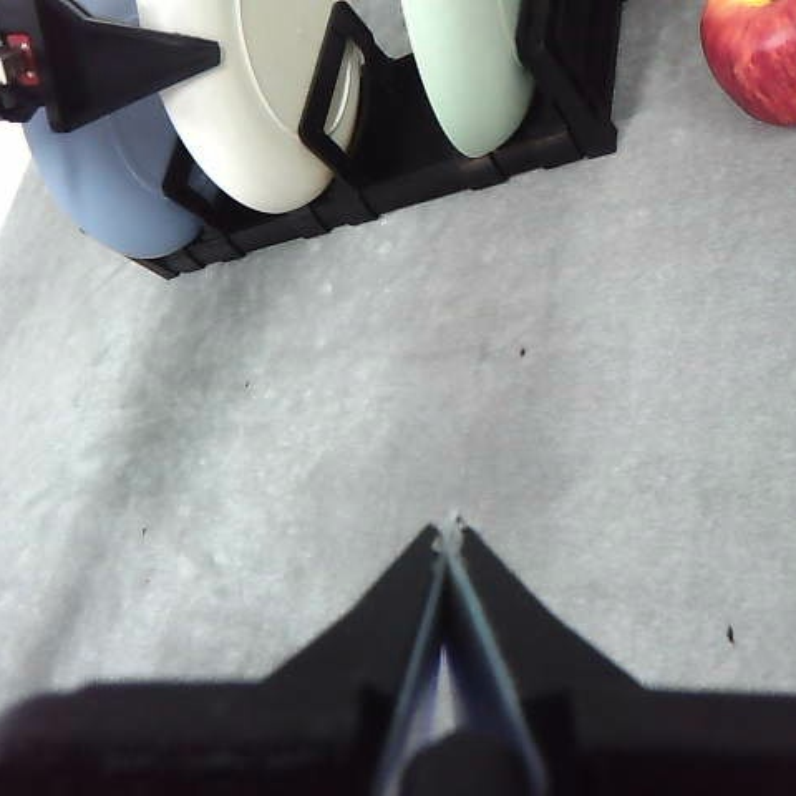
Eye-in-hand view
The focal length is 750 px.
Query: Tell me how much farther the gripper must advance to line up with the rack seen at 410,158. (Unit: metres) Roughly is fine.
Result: 0.38 metres
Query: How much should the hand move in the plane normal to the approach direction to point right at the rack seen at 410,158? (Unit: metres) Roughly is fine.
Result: left 0.03 metres, up 0.04 metres
